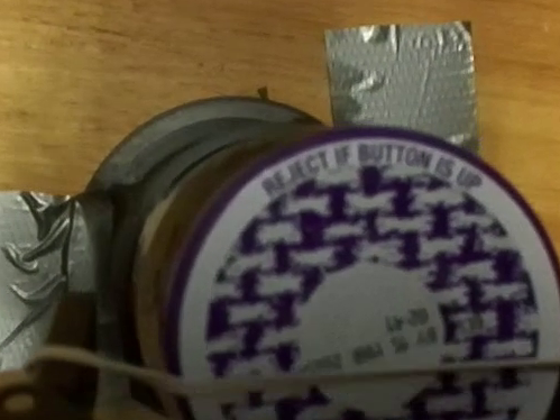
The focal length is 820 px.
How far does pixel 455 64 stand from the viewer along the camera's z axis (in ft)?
0.92

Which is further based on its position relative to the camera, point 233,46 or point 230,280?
point 233,46

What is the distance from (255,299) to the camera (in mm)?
128

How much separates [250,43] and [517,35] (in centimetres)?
8.9

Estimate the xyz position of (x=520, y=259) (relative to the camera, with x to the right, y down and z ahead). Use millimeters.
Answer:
(38, 8, 138)

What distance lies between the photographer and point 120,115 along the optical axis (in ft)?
0.84

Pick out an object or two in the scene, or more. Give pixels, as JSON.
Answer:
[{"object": "thin pale rubber band", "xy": [405, 372]}]

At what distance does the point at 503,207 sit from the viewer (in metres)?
0.14

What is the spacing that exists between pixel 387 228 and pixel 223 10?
149 mm

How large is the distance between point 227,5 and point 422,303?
0.16 metres

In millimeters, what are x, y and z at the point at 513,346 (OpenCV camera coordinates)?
(37, 22, 138)

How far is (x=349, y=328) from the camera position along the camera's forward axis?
0.433 ft

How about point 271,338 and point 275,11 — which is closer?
point 271,338

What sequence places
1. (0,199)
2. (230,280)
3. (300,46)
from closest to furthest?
(230,280), (0,199), (300,46)

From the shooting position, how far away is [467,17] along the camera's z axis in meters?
0.28

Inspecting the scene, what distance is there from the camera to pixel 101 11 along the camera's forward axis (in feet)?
0.83

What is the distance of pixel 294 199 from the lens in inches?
5.08
